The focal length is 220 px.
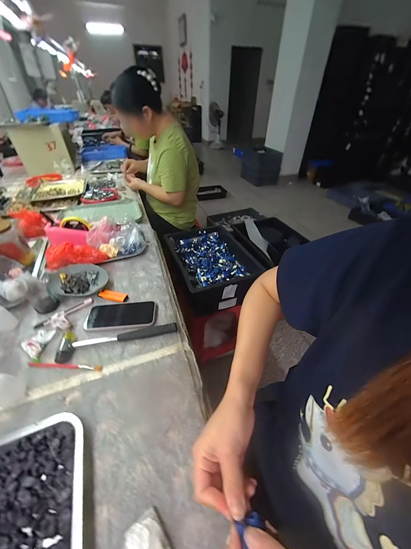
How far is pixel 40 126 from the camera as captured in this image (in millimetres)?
1347

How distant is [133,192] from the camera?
1187mm

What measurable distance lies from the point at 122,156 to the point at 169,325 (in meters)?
1.732

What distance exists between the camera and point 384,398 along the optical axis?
159mm

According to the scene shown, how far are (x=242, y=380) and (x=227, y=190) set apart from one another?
274.4 cm

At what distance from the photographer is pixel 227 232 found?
3.460 ft

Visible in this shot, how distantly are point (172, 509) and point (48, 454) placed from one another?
0.202 meters

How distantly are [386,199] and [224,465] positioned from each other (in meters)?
2.801

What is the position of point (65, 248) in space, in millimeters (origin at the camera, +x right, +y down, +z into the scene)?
(-400, -75, 623)

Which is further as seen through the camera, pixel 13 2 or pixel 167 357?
pixel 13 2

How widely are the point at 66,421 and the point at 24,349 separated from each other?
204 mm

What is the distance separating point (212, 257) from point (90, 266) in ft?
1.666

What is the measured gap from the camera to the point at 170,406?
382mm

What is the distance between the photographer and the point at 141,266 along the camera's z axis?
0.679 meters

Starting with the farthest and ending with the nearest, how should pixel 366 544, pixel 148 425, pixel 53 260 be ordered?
pixel 53 260 > pixel 148 425 > pixel 366 544

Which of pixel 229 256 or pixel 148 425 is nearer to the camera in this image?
pixel 148 425

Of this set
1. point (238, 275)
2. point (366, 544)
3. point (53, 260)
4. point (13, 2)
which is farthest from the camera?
point (13, 2)

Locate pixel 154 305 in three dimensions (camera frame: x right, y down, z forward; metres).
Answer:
(-0.129, 0.079, 0.552)

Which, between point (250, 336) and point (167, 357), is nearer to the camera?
point (250, 336)

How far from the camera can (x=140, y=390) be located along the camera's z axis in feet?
1.323

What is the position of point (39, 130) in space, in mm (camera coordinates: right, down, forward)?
(-1029, -891, 1353)

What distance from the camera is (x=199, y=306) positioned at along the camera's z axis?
85.0cm

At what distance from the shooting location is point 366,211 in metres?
2.077
